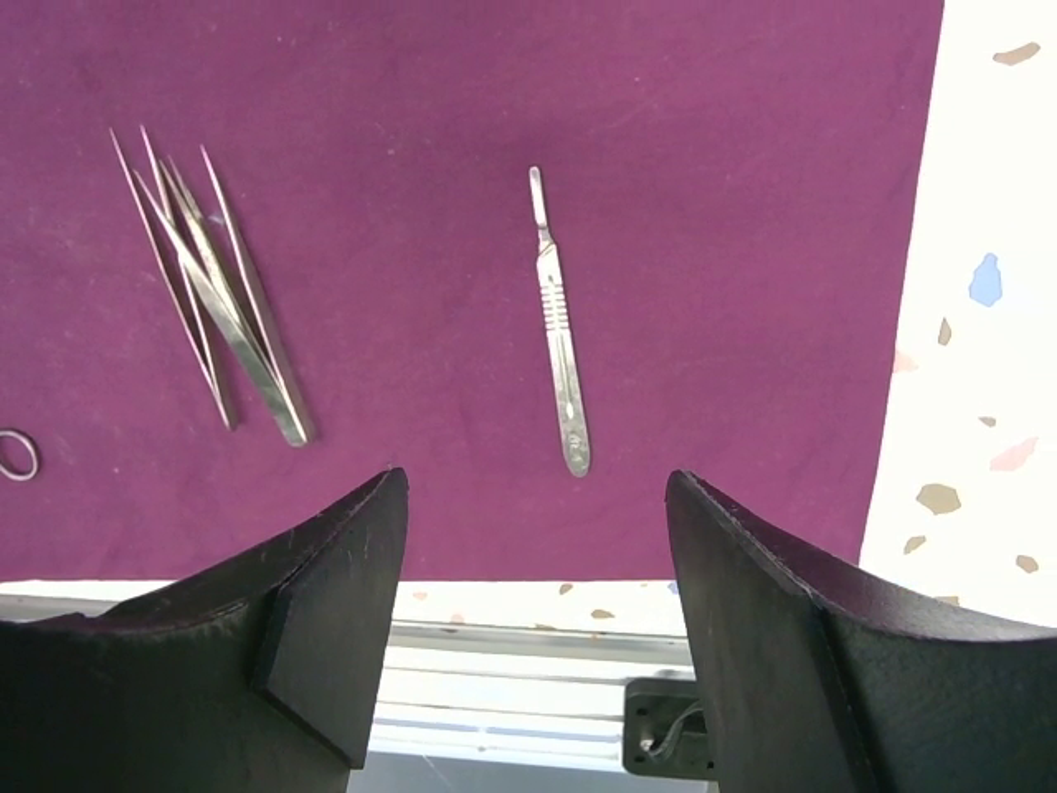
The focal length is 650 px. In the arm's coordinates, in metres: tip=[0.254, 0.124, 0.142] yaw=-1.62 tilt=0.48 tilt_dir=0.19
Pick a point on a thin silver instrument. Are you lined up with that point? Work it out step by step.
Thin silver instrument: at (549, 268)
Going straight down, the gripper lands at: (576, 324)
Error right in the picture ≈ -0.012 m
Error up in the picture ≈ 0.023 m
Picture right, in the arm's axes = (cos(yaw), sin(yaw)) = (cos(-1.62), sin(-1.62)) = (-0.049, -0.999)
Picture up, in the arm's axes = (-sin(yaw), cos(yaw)) = (0.999, -0.049)
Move = error right × picture right + error up × picture up = -0.012 × (-0.049, -0.999) + 0.023 × (0.999, -0.049) = (0.024, 0.011) m
New position = tip + move = (0.254, 0.124) + (0.024, 0.011) = (0.278, 0.135) m
Length of the move = √(0.024² + 0.011²) = 0.026 m
Lined up (within 0.02 m)? 0.026 ≥ 0.02, so no
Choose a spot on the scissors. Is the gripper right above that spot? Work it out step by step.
Scissors: at (20, 474)
Going straight down, the gripper lands at: (576, 324)
Error right in the picture ≈ -0.291 m
Error up in the picture ≈ -0.092 m
Picture right, in the arm's axes = (cos(yaw), sin(yaw)) = (cos(-1.62), sin(-1.62)) = (-0.049, -0.999)
Picture up, in the arm's axes = (-sin(yaw), cos(yaw)) = (0.999, -0.049)
Move = error right × picture right + error up × picture up = -0.291 × (-0.049, -0.999) + (-0.092) × (0.999, -0.049) = (-0.078, 0.295) m
New position = tip + move = (0.254, 0.124) + (-0.078, 0.295) = (0.176, 0.419) m
Length of the move = √((-0.078)² + 0.295²) = 0.305 m
Lined up (within 0.02 m)? 0.305 ≥ 0.02, so no
